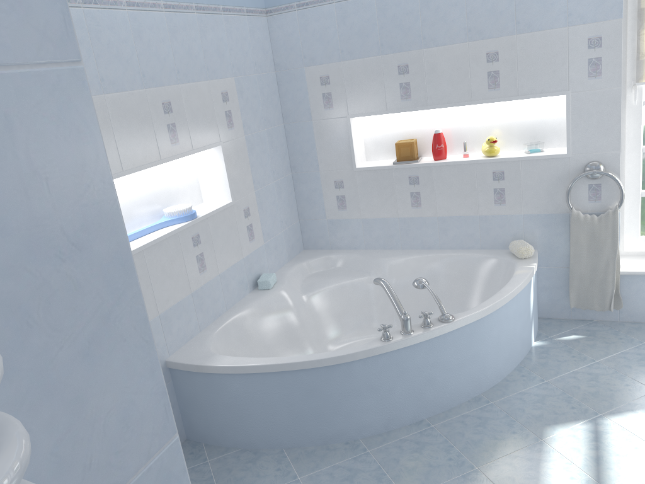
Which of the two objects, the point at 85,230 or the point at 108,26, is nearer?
the point at 85,230

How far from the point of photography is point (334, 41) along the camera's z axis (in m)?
3.39

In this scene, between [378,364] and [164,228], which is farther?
[164,228]

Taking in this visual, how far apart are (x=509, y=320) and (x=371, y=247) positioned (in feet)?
3.79

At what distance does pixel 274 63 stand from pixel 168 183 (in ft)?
3.84

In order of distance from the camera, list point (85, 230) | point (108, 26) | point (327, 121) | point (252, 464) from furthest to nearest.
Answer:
point (327, 121) > point (252, 464) > point (108, 26) > point (85, 230)

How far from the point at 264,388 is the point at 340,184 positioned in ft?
5.30

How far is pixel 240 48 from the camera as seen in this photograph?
3237 millimetres

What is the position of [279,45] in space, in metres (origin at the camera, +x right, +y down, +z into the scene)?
(-0.27, -1.25, 3.54)

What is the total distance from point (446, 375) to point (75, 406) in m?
2.41

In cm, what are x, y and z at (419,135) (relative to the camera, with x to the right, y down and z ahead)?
(62, -68, 356)

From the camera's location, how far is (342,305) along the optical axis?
3477mm

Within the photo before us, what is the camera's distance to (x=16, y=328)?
1.22 feet

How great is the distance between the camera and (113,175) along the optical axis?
7.67ft

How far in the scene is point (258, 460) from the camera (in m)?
2.53

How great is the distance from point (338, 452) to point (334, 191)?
5.77 ft

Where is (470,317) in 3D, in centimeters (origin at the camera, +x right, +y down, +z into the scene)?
(70, 36, 263)

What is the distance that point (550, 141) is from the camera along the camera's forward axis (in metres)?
3.27

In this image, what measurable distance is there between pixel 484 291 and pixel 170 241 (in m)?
1.85

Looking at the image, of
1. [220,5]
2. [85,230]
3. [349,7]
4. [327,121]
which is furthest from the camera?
[327,121]

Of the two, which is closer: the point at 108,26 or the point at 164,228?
the point at 108,26

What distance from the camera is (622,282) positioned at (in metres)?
3.18

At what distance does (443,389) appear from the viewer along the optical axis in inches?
104
